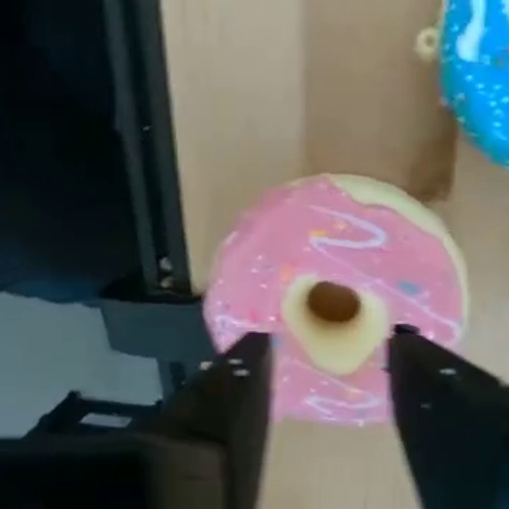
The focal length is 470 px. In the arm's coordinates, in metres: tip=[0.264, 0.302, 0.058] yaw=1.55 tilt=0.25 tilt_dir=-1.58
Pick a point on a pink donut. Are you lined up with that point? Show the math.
Pink donut: at (336, 295)
Going straight down, the gripper lands at: (346, 286)
Error right in the image ~ -0.005 m
Error up in the image ~ -0.008 m
Image right, in the arm's axes = (cos(yaw), sin(yaw)) = (cos(1.55), sin(1.55)) = (0.021, 1.000)
Image up, in the arm's axes = (-sin(yaw), cos(yaw)) = (-1.000, 0.021)
Move = error right * image right + error up * image up = -0.005 * (0.021, 1.000) + (-0.008) * (-1.000, 0.021) = (0.008, -0.005) m
Target = tip + move = (0.264, 0.302) + (0.008, -0.005) = (0.272, 0.297) m
Length of the move = sqrt(0.008**2 + (-0.005)**2) = 0.009 m
Lined up (within 0.02 m)? 0.009 < 0.02, so yes
